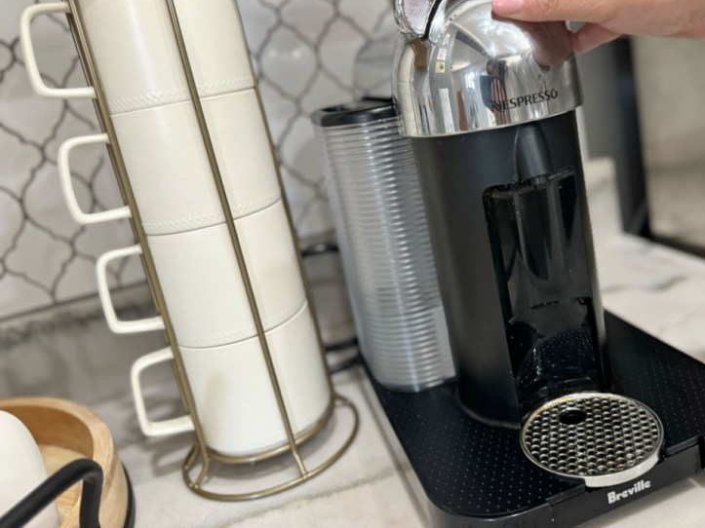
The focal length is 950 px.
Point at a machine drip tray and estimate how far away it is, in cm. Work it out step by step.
Pixel: (593, 437)
Edge pixels: (521, 434), (663, 441)
Size in pixels = √((663 − 521)² + (441 − 434)²) = 142 px
Physical size ≈ 8.7 cm
Distance from the camera = focal length × physical size ÷ size in pixels = 950 × 8.7 ÷ 142 = 58.2 cm
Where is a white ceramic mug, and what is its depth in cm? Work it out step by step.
Pixel: (151, 36)
Edge pixels: (22, 42), (243, 32)
Size in pixels = √((243 − 22)² + (42 − 32)²) = 221 px
Physical size ≈ 13.5 cm
Distance from the camera = focal length × physical size ÷ size in pixels = 950 × 13.5 ÷ 221 = 58.0 cm
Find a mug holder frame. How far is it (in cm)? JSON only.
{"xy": [157, 295], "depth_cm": 62.0}
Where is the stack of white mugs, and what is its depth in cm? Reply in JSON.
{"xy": [197, 203], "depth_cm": 59.9}
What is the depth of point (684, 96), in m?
0.910
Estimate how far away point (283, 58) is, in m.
0.817
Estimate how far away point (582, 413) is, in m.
0.598
